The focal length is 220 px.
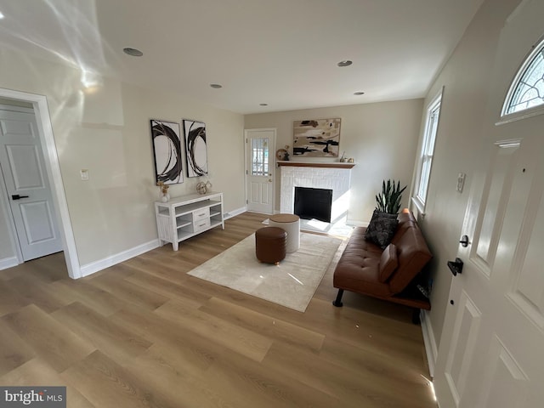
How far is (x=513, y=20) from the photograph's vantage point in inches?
35.1

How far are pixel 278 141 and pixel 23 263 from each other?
476 centimetres

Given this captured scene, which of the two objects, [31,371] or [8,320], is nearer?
[31,371]

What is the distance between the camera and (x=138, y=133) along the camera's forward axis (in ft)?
10.6

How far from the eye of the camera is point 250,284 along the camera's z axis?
260 cm

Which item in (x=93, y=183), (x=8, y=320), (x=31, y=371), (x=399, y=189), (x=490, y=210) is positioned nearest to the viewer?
(x=490, y=210)

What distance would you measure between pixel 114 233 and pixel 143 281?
3.11 feet

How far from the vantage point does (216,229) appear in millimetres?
4465

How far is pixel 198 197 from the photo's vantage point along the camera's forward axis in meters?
3.94

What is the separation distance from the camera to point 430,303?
6.15 feet

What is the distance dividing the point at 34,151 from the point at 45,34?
6.69ft

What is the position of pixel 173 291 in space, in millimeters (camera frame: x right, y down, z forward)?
(-1119, 993, 2477)

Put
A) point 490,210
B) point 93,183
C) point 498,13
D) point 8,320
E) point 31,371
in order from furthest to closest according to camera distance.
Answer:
point 93,183, point 8,320, point 31,371, point 498,13, point 490,210

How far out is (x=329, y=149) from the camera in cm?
462

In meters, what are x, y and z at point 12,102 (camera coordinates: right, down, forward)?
(-3.37, -1.32, 2.82)

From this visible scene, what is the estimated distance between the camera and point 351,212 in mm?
4691

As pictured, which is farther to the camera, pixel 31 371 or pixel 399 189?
pixel 399 189

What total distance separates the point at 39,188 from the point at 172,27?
10.4 feet

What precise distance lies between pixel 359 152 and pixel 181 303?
159 inches

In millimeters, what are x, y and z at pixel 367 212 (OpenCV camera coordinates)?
(2004, 187, 4555)

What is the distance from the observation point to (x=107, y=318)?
2.05 meters

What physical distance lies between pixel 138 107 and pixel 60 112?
0.93 meters
